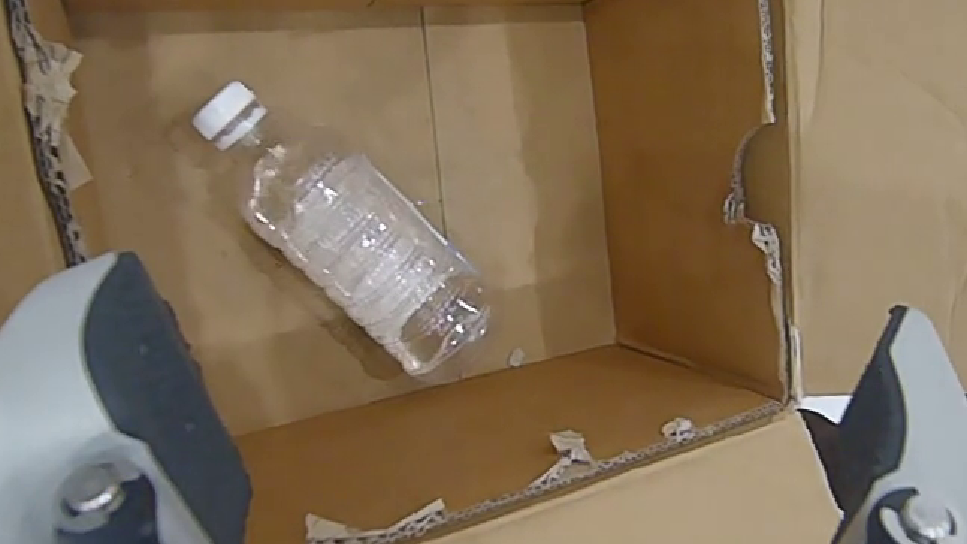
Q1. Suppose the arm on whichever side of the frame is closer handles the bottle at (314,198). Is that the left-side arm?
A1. yes

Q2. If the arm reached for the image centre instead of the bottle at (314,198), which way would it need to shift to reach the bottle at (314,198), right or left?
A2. left

